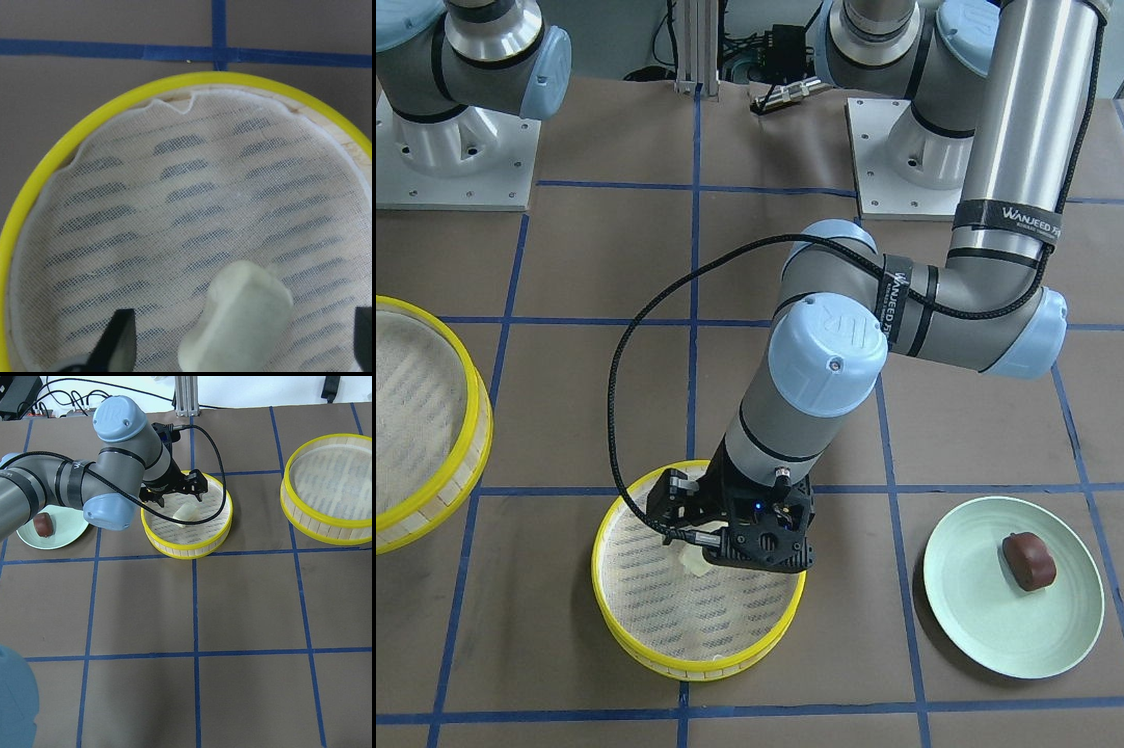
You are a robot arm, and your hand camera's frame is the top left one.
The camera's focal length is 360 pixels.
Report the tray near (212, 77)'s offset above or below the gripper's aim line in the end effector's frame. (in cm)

up 11.0 centimetres

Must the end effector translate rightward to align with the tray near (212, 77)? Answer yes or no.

no

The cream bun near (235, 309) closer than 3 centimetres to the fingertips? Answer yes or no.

no

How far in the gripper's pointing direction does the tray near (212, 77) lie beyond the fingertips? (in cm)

3.3 centimetres

